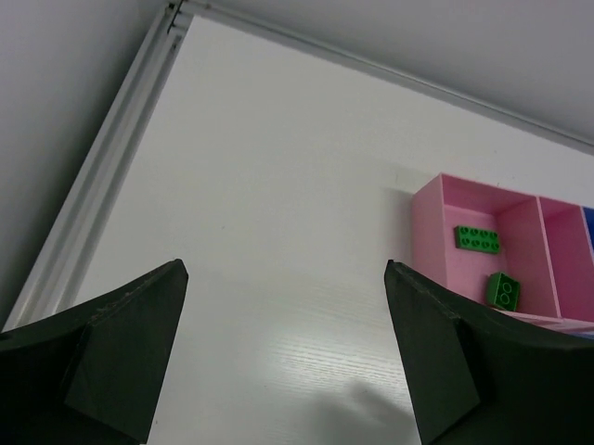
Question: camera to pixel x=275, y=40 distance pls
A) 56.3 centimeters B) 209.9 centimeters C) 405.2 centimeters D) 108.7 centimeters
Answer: A

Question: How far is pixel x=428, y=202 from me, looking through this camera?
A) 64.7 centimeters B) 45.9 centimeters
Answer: B

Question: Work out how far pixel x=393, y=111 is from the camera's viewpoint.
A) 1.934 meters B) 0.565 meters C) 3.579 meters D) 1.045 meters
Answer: B

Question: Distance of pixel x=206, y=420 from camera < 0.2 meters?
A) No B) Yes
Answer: A

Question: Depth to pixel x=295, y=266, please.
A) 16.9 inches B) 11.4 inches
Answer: A

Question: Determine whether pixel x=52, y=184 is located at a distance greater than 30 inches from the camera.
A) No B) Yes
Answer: A

